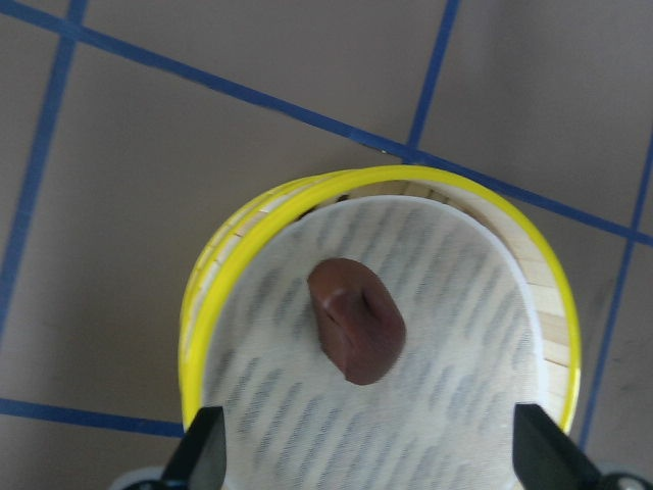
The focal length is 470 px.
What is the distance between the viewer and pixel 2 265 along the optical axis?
283 millimetres

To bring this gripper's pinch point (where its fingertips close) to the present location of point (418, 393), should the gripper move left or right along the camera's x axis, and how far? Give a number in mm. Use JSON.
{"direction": "right", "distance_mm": 41}

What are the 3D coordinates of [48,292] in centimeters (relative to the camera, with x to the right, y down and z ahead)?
(-17.6, 3.0, 29.3)

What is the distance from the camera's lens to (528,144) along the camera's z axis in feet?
1.330

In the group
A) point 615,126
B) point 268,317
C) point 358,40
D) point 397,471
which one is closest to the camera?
point 268,317

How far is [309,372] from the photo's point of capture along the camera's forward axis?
0.849 feet

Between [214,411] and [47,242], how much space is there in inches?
8.36

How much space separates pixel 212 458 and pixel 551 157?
38.8cm

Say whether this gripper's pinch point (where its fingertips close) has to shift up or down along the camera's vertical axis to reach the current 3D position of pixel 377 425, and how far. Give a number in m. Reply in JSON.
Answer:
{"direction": "down", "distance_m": 0.047}

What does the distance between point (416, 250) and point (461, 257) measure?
0.099 ft

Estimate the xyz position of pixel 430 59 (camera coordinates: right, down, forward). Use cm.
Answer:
(7.7, -14.4, 36.9)

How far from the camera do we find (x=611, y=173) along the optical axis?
440mm

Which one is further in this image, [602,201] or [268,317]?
[602,201]

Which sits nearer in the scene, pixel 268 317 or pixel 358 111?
pixel 268 317

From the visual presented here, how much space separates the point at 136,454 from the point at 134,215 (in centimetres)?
16.0

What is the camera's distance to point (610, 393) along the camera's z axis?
456 mm

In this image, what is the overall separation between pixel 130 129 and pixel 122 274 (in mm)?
93

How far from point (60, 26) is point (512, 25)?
337 mm

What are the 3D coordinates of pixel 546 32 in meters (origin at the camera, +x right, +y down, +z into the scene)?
(0.185, -0.182, 0.404)

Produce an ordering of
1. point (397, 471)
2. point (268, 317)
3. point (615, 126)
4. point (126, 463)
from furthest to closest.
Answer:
point (615, 126), point (126, 463), point (397, 471), point (268, 317)

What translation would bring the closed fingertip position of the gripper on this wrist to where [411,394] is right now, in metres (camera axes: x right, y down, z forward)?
(0.036, 0.031, 0.121)

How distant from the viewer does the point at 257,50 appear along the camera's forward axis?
325mm

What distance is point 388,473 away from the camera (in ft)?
0.922

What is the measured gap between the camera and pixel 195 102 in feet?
1.028

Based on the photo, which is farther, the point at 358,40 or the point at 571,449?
the point at 358,40

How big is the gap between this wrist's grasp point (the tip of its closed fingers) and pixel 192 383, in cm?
10.4

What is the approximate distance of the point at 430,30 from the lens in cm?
36.7
